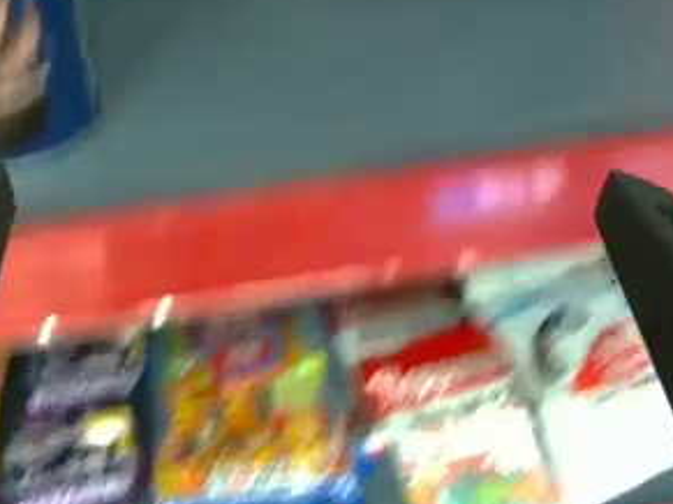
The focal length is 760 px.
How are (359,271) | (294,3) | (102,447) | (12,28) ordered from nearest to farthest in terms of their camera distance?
1. (12,28)
2. (359,271)
3. (294,3)
4. (102,447)

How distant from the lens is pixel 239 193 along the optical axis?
253 millimetres

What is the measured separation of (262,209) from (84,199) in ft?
0.196

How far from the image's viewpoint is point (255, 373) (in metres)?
0.623

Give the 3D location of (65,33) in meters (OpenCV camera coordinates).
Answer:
(-0.089, -0.071, 0.239)

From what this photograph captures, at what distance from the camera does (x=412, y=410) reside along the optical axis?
2.017ft

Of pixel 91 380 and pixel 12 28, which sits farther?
pixel 91 380

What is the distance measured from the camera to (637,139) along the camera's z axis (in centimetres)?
28.5

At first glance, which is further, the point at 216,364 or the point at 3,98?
the point at 216,364

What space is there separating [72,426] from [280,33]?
0.414 meters

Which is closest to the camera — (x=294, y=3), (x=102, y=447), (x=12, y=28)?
(x=12, y=28)

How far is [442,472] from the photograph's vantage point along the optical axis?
60.0 centimetres

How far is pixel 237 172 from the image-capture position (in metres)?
0.258

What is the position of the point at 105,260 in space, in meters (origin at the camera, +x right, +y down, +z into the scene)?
(-0.078, 0.003, 0.249)

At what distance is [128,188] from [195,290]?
4.2cm

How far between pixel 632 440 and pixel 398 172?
46.4 cm

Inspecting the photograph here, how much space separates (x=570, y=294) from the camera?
0.687m

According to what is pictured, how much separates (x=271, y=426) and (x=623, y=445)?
10.99 inches

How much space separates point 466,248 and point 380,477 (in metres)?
0.375

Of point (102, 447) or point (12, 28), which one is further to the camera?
point (102, 447)

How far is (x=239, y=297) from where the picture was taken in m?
0.265

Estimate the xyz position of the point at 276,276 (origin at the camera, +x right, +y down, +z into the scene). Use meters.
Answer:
(-0.022, 0.009, 0.265)

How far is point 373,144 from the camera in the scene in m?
0.270
